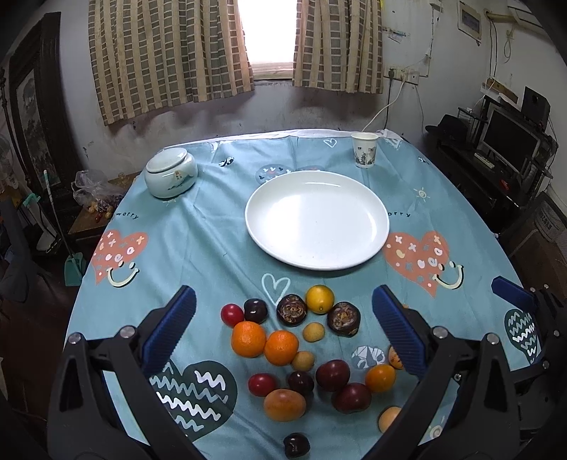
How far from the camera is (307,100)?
1013mm

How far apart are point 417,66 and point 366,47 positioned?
0.446 meters

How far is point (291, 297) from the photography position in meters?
0.276

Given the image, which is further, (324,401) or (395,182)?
(395,182)

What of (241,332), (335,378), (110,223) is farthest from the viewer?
(110,223)

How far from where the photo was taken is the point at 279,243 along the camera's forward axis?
35.4 centimetres

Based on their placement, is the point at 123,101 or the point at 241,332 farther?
the point at 123,101

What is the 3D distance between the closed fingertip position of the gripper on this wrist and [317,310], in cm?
15.2

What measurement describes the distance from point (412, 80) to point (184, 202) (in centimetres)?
133.8

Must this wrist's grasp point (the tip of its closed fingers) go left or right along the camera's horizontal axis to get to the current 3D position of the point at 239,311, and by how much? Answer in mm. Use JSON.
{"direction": "left", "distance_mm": 56}

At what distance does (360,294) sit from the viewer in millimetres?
289

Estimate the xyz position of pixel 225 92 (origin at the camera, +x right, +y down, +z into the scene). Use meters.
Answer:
(-0.267, -0.608, 0.844)

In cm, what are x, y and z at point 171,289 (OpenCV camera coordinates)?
(-17.3, 10.2, 29.5)

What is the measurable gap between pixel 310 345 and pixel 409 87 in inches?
54.01

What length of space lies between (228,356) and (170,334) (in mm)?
195

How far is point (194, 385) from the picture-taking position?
7.54 inches

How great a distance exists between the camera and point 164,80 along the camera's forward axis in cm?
74.1

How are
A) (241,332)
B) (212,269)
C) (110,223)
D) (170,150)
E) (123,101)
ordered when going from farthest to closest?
(123,101) > (170,150) > (110,223) > (212,269) > (241,332)

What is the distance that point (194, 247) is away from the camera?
0.356 metres

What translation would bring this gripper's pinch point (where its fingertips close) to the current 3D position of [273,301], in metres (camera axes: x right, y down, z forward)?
(-0.013, 0.072, 0.157)

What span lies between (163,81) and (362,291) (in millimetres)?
1194

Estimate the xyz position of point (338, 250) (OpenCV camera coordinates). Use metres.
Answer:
(0.089, 0.042, 0.343)

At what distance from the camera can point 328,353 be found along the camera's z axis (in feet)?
0.770

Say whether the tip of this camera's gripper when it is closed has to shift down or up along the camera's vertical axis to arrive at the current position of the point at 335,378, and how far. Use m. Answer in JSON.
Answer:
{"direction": "down", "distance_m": 0.131}

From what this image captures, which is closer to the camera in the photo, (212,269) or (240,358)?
(240,358)

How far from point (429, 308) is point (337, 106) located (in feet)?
3.621

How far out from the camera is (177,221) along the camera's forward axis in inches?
15.82
